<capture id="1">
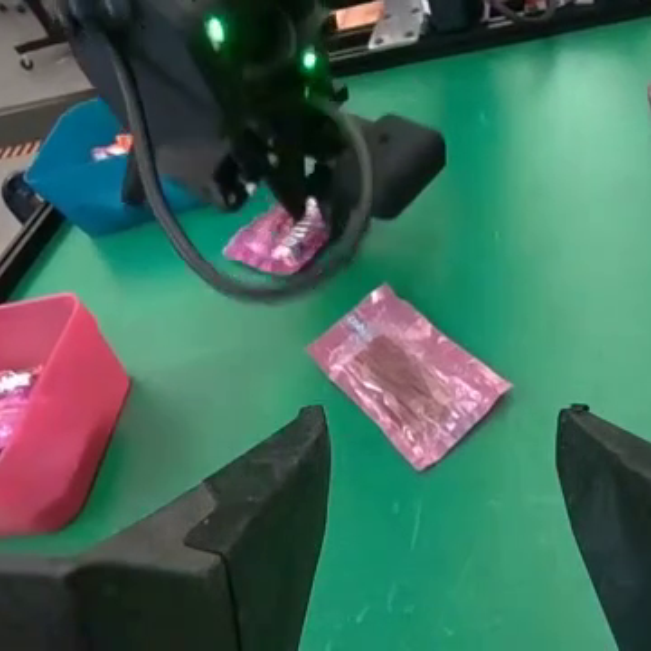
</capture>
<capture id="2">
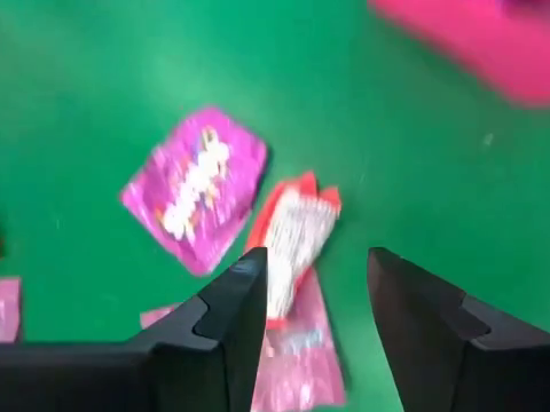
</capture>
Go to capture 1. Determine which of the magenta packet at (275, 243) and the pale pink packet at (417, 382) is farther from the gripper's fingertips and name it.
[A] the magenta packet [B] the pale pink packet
A
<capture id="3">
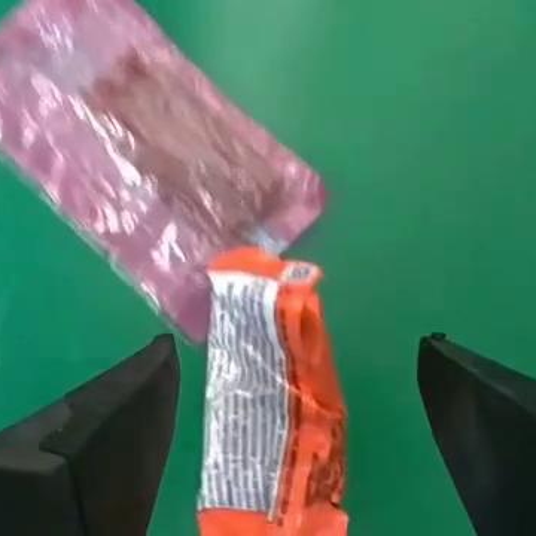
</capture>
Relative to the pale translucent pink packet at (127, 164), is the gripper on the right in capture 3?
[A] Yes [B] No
A
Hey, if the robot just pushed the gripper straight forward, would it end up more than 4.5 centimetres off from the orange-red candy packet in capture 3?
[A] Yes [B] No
B
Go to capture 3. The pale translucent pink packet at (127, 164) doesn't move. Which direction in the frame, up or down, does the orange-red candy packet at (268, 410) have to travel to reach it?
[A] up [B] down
A
